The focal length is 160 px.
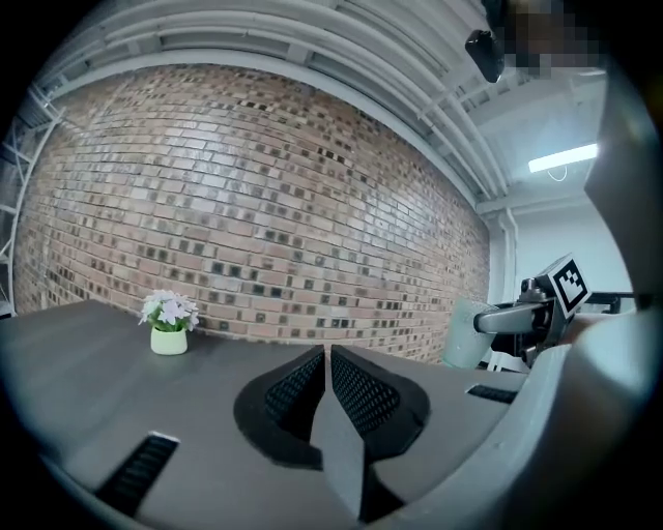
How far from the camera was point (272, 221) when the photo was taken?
65.9 cm

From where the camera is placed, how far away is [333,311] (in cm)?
77.4

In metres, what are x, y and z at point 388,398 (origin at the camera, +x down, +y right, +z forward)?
(0.056, 0.024, 0.051)

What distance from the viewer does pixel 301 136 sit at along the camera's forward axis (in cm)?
71.0

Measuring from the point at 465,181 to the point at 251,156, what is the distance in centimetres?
254.4

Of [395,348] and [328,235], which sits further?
[395,348]

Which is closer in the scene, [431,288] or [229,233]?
[229,233]

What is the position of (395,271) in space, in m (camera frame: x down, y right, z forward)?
(0.050, 0.411, 0.956)

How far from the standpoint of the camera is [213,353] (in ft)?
1.410

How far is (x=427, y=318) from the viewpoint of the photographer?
3.659 ft

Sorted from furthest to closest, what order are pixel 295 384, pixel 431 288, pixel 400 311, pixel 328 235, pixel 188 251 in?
pixel 431 288
pixel 400 311
pixel 328 235
pixel 188 251
pixel 295 384

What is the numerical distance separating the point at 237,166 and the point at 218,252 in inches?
15.88

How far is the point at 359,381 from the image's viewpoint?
0.069 m

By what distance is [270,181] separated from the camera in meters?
0.652

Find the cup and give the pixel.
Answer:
(466, 333)

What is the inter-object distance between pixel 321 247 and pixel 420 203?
3.005 ft

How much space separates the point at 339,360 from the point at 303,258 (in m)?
0.645

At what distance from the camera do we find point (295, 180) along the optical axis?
2.298 feet
